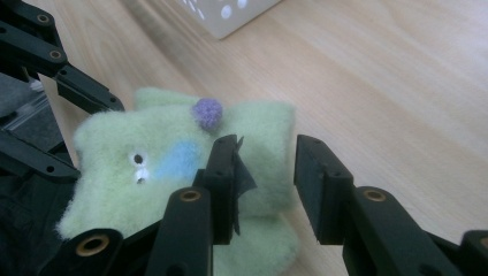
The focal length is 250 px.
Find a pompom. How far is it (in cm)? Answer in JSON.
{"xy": [206, 113], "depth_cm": 9.5}
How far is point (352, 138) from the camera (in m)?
0.146
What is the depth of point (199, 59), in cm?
20.1
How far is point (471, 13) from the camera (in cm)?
16.7
